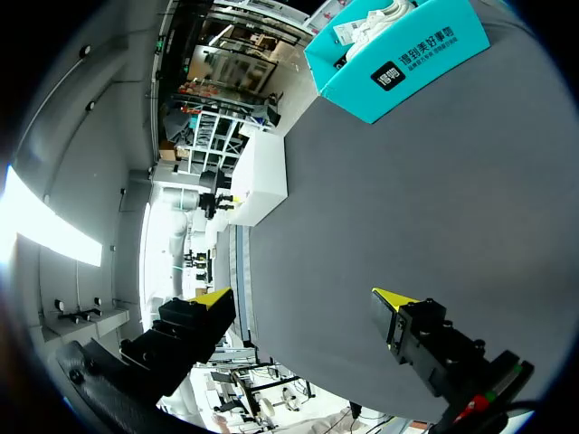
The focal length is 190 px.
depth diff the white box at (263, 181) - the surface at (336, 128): 16.4 centimeters
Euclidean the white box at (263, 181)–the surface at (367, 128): 40.3 centimeters
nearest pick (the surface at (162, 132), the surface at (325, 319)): the surface at (325, 319)
